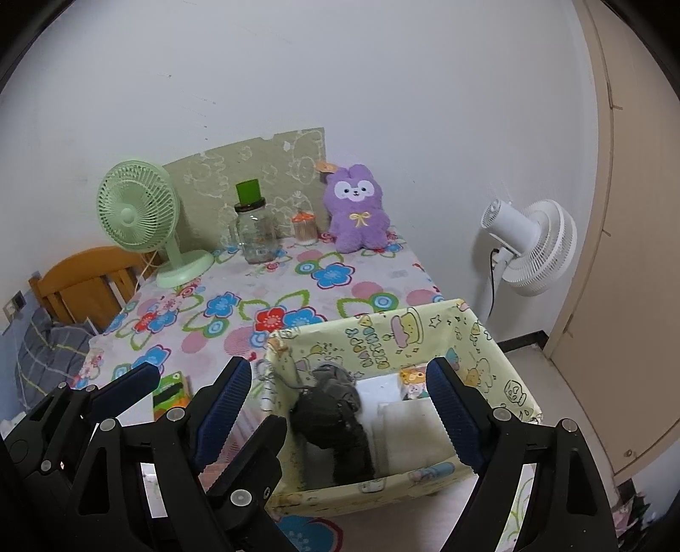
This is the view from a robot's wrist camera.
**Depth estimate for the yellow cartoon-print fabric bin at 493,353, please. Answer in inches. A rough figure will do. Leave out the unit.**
7

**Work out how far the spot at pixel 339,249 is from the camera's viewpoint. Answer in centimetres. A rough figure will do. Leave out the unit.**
57

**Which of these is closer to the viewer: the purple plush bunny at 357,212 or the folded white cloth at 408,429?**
folded white cloth

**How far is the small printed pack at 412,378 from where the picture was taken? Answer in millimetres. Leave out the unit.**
246

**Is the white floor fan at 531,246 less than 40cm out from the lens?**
Nope.

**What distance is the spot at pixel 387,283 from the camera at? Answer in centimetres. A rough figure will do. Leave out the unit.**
46

